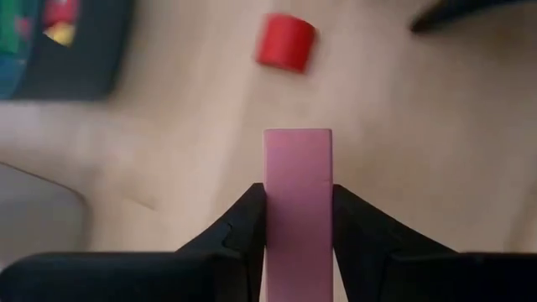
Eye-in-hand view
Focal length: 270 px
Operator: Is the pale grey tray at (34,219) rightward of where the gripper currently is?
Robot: no
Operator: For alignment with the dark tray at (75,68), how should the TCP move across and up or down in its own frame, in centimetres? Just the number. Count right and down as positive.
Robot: (-14.2, -4.8)
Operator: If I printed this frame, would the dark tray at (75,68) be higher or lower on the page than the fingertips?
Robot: higher
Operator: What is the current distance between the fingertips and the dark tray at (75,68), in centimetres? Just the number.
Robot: 17.7
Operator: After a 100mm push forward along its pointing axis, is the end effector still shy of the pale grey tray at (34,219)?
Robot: no
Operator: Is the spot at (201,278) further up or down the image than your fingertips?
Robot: down
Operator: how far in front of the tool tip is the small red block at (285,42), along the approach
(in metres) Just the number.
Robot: 0.085
